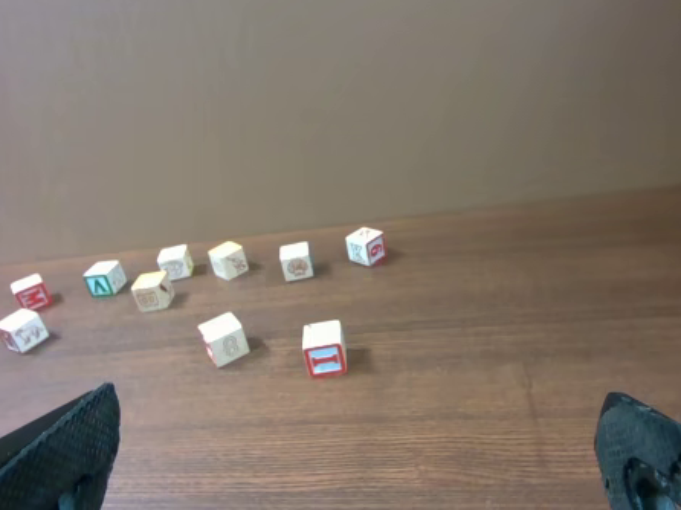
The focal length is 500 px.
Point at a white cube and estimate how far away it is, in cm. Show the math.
Position in the image: (222, 333)
Edges: (215, 317), (234, 359)
Apparent size = sqrt((234 - 215)**2 + (359 - 317)**2) = 46 px
True size ~ 3.9 cm
Distance = focal length * true size / apparent size = 500 * 3.9 / 46 = 42.4 cm
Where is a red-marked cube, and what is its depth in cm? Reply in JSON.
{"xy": [29, 289], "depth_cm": 55.5}
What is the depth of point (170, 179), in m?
0.635
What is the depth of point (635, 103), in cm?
55.9
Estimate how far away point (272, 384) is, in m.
0.387
